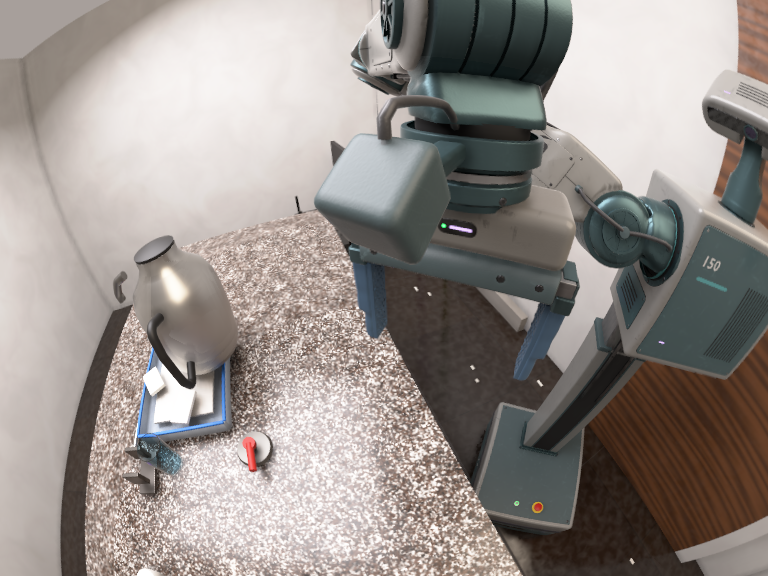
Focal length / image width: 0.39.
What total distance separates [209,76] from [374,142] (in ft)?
7.906

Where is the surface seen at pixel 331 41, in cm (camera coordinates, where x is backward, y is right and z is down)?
(-165.0, -39.1, -183.4)

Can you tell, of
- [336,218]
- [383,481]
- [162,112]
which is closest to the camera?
[336,218]

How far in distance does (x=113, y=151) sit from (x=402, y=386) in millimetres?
2629

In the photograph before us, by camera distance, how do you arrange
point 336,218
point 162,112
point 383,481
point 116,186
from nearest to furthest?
point 336,218 → point 383,481 → point 162,112 → point 116,186

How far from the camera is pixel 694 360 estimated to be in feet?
0.962

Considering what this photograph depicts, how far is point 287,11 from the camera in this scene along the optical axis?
4.557 feet

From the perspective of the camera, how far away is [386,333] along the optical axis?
0.771 m

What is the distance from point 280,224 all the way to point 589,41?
167.4cm

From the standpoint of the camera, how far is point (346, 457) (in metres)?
0.515

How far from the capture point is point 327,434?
55.5 centimetres

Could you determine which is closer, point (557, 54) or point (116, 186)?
point (557, 54)

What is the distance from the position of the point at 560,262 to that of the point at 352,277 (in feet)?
2.837

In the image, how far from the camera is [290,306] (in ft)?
2.845

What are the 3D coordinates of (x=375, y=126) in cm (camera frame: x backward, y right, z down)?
(-220.1, -7.0, -133.2)

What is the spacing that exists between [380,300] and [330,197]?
0.536ft

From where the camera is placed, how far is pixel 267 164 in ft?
6.828

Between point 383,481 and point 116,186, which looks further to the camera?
point 116,186

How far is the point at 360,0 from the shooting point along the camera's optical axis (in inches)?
58.50

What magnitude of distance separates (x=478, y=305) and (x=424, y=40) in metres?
2.102

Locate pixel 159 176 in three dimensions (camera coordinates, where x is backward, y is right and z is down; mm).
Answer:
(-1754, -1768, -878)

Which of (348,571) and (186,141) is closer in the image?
(348,571)

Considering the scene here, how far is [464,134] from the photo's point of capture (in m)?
0.103
